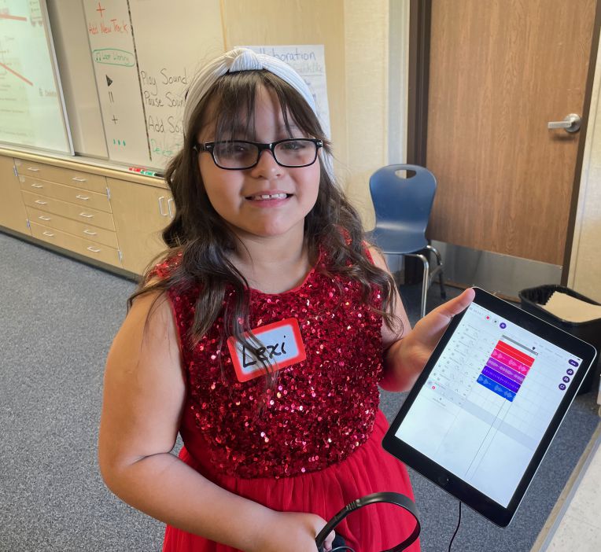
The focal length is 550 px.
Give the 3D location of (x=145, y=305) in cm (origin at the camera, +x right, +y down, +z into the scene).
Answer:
(-22, 4, 77)

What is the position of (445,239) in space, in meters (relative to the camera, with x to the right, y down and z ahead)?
(0.87, -0.22, 3.31)

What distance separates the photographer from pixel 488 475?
26.5 inches

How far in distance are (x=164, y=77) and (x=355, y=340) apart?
2557mm

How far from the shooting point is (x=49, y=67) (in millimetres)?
3803

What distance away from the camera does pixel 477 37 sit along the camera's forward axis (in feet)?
9.20

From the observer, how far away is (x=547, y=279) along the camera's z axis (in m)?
2.99

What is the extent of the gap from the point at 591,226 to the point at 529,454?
219 centimetres

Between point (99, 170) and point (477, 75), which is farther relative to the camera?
point (99, 170)

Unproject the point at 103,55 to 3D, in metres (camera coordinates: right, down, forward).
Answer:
(-1.20, -1.34, 3.35)

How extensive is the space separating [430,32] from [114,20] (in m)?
1.78

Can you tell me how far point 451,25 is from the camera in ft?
9.46

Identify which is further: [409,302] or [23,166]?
[23,166]

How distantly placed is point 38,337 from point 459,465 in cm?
287

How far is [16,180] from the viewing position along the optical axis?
174 inches

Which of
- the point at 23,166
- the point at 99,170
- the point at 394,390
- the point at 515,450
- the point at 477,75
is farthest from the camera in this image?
the point at 23,166

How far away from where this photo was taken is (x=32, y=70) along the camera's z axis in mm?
3986

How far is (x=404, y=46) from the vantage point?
3.01 m

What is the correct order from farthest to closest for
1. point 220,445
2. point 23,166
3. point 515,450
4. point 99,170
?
point 23,166
point 99,170
point 220,445
point 515,450

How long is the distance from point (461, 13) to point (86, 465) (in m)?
2.72

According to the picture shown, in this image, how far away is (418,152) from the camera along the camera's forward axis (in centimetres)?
320

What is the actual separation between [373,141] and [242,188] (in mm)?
2541

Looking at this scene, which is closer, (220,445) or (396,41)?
(220,445)
